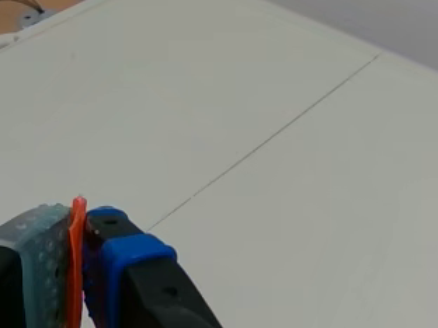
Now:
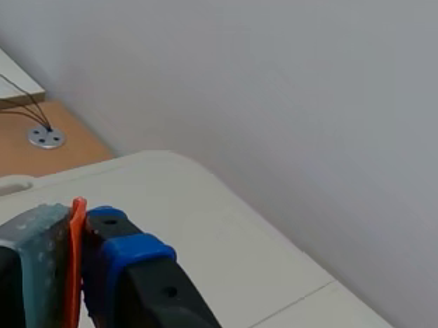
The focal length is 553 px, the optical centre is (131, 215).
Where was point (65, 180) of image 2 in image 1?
[49, 26]
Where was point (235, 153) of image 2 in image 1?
out of view
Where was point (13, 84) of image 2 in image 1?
out of view
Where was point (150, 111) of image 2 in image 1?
out of view
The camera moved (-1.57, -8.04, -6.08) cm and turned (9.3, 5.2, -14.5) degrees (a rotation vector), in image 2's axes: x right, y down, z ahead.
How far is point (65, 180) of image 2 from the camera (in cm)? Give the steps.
Match in image 1: (49, 26)
Lens distortion: small
Without the rotation = (49, 26) rotated by (-9.3, -5.2, 14.5) degrees = (40, 99)
Parallax in y = 99 - 180 = -81 px
Pixels from centre = 99 - 215 = -116 px
Depth = (focal length * move down - pixels from centre * move ahead) / parallax = (553 * (-8.04) - (-116) * (-6.08)) / (-81) = (-4446.12 - 705.28) / (-81) = -5151.4 / (-81) = 63.6 cm
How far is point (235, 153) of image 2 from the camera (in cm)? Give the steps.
Match in image 1: out of view, so can't triangulate
Estimated depth: about 82.4 cm
